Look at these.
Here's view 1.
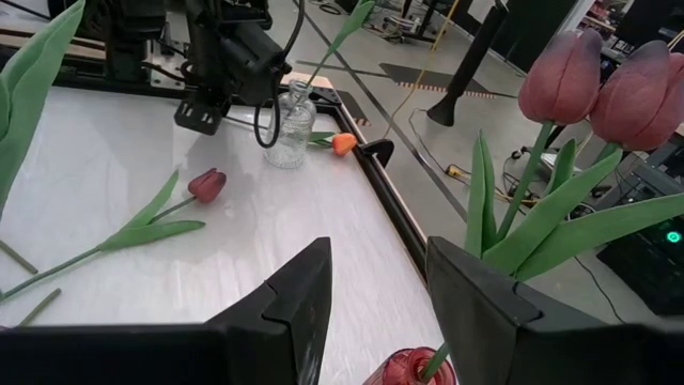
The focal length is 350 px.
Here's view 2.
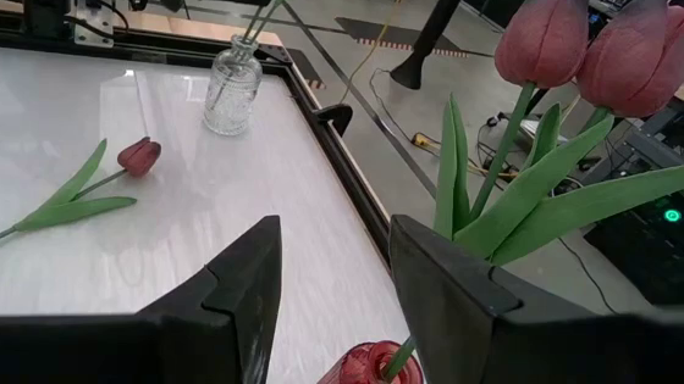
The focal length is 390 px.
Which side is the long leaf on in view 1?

right

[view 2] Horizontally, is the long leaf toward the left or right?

right

